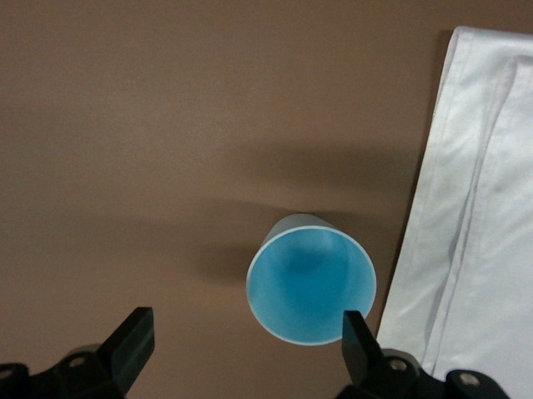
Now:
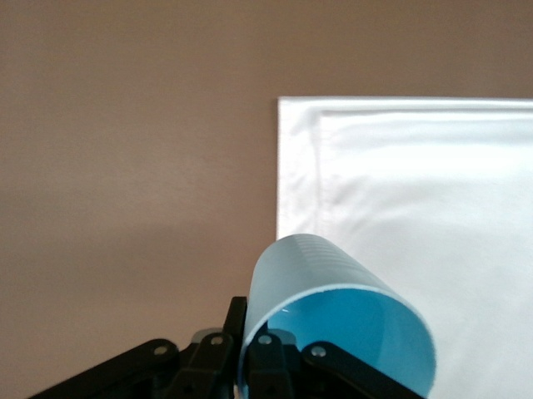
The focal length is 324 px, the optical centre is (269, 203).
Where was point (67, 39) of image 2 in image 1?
out of view
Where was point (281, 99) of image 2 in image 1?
[459, 30]
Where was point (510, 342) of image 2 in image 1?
out of view
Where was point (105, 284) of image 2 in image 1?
[172, 248]
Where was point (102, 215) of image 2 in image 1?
[181, 158]
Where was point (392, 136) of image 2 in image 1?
out of view
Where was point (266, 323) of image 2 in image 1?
on the gripper
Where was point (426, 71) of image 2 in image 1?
out of view
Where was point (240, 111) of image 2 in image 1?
[395, 40]
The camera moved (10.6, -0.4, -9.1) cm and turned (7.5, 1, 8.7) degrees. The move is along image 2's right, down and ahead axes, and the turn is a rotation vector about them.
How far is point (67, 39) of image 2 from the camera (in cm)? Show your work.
In image 1: out of view, so can't triangulate
Depth: about 34.5 cm
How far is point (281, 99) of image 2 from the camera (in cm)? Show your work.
In image 1: (459, 30)
Lens distortion: small
Without the rotation = (459, 30) rotated by (-7.5, -1, -8.7) degrees = (417, 59)
Parallax in x = 417 - 281 = 136 px
Pixels from centre = 417 - 269 = 148 px
Depth = (focal length * move right - pixels from centre * move ahead) / parallax = (324 * 10.6 - 148 * (-9.1)) / 136 = (3434.4 - (-1346.8)) / 136 = 4781.2 / 136 = 35.2 cm
